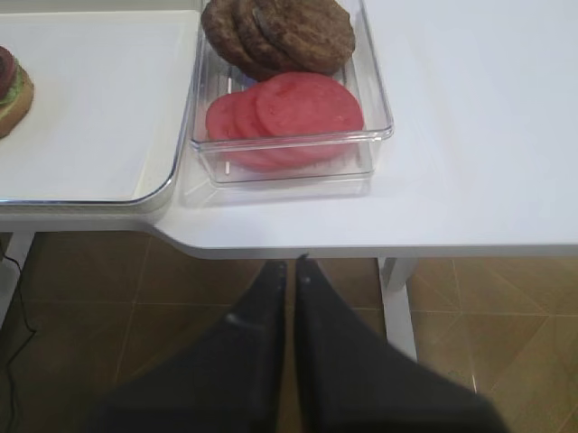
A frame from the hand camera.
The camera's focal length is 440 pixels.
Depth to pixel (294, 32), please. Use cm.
It's roughly 34 cm from the lens.
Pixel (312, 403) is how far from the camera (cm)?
I'd say 7 cm.
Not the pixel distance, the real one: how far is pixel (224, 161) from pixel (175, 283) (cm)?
Around 95 cm.
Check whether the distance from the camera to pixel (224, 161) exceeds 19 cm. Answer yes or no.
yes
